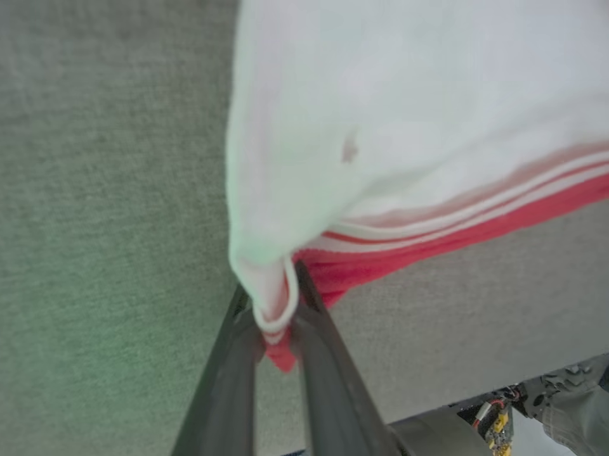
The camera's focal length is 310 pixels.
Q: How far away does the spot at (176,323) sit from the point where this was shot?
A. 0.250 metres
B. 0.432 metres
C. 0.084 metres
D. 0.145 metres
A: C.
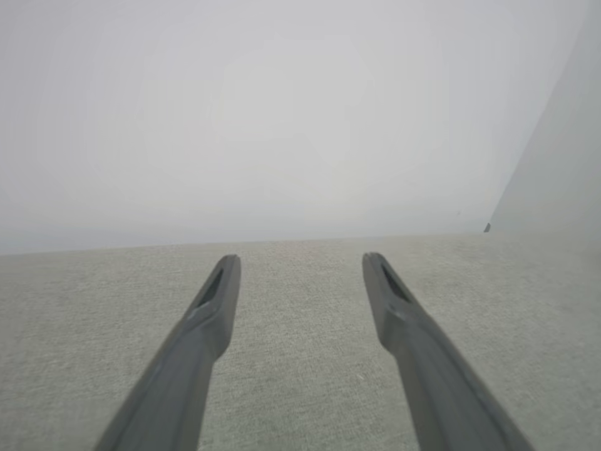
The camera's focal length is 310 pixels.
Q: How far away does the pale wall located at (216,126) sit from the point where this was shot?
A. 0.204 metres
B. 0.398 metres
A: B.
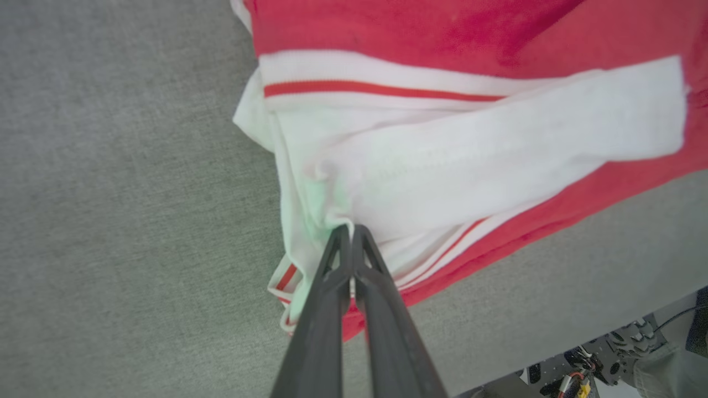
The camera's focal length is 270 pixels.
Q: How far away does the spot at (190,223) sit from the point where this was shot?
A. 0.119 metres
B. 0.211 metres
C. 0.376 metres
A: A.
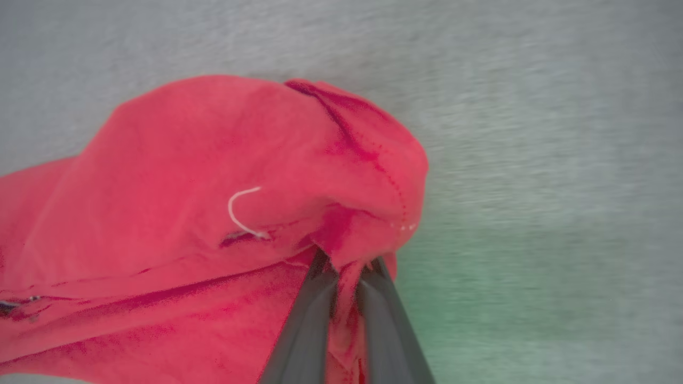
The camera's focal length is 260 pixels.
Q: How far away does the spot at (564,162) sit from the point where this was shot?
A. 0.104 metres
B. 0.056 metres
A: A.
